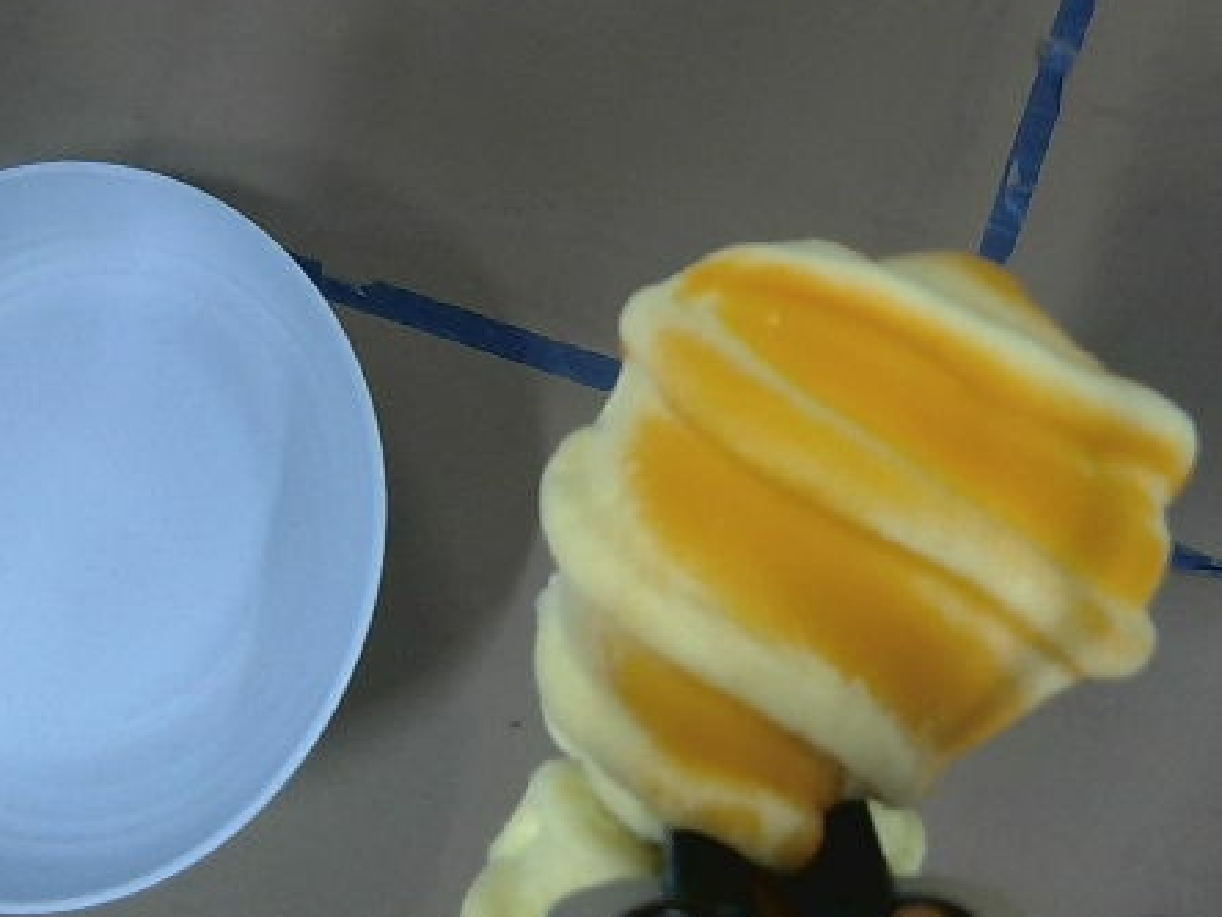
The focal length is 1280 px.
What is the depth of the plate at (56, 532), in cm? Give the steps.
Physical size ≈ 20.4 cm
Edge pixels: (82, 163), (82, 907)
Apparent size = 907 − 163 = 744 px
Depth = focal length × physical size / apparent size = 1280 × 20.4 / 744 = 35.1 cm
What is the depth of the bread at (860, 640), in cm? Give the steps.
Physical size ≈ 6.8 cm
Edge pixels: (551, 580), (1077, 682)
Apparent size = √((1077 − 551)² + (682 − 580)²) = 536 px
Depth = focal length × physical size / apparent size = 1280 × 6.8 / 536 = 16.2 cm
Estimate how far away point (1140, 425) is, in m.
0.167
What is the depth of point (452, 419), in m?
0.381
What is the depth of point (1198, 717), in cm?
38.5
